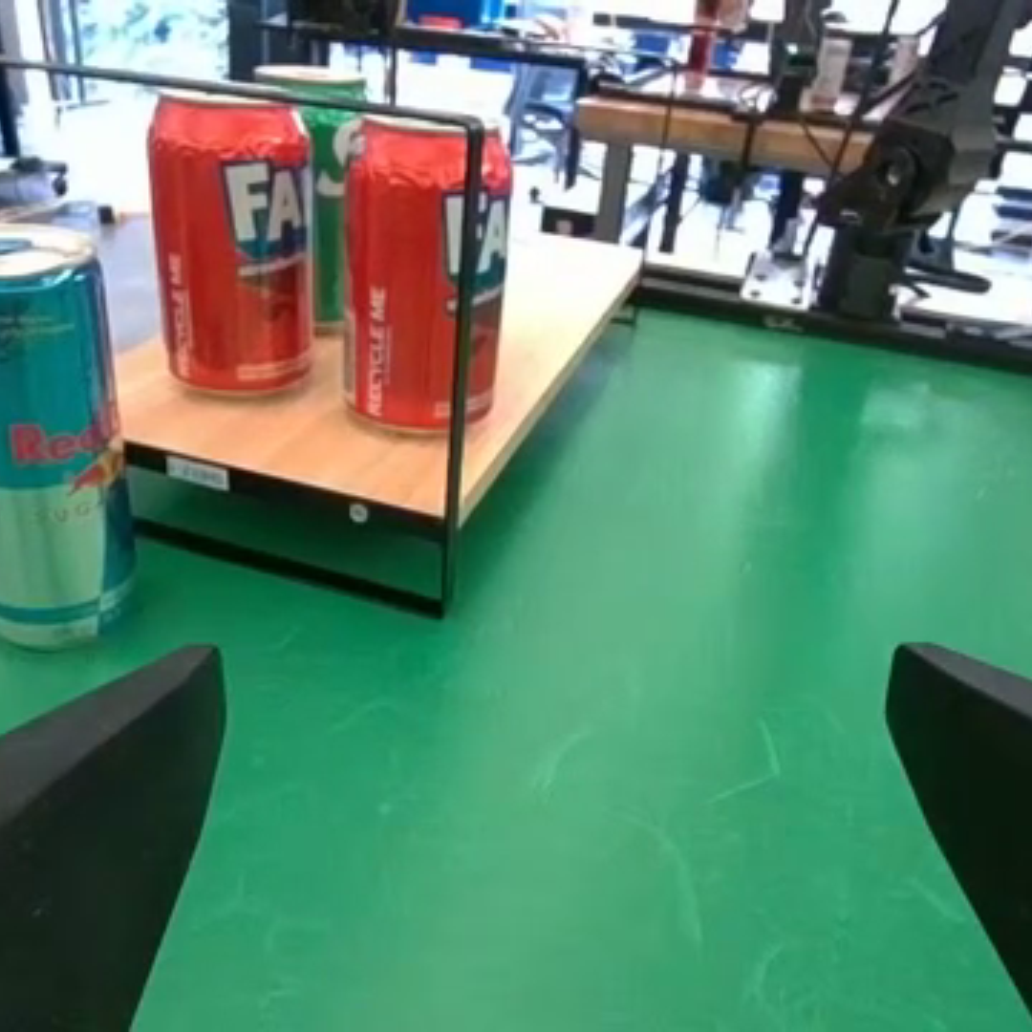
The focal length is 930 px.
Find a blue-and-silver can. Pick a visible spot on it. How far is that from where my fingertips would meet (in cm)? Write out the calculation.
Where the fingertips would meet: pixel (558, 690), depth ≈ 11.0 cm
Blue-and-silver can: pixel (38, 431), depth ≈ 28.7 cm
Ahead = object depth − fingertip depth = 28.7 − 11.0 = 17.7 cm
Right of the fingertips ≈ -14.5 cm
Down from the fingertips ≈ -4.9 cm
Total distance = √(ahead² + right² + down²) = √(17.7² + (-14.5)² + (-4.9)²) = 23.4 cm
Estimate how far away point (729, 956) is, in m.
0.25
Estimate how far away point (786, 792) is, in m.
0.30
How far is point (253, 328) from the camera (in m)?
0.40
